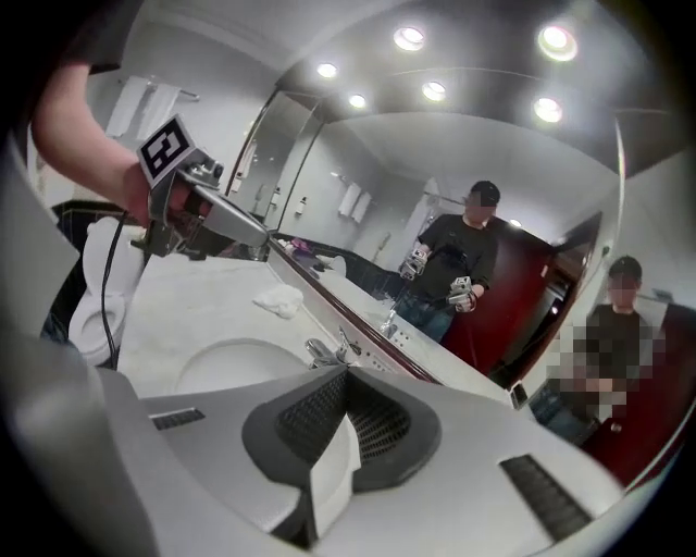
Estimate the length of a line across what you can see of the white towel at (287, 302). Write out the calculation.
True size ≈ 14.5 cm
Opposite edges: (265, 291), (299, 308)
Apparent size = √((299 − 265)² + (308 − 291)²) = 38 px
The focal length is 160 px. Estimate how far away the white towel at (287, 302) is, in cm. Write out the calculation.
Distance = focal length × true size / apparent size = 160 × 14.5 / 38 = 61.1 cm
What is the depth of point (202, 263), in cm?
58.9
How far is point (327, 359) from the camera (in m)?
0.367
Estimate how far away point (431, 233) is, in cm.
98.8
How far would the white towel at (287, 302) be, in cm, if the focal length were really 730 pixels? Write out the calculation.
Distance = focal length × true size / apparent size = 730 × 14.5 / 38 = 278.6 cm
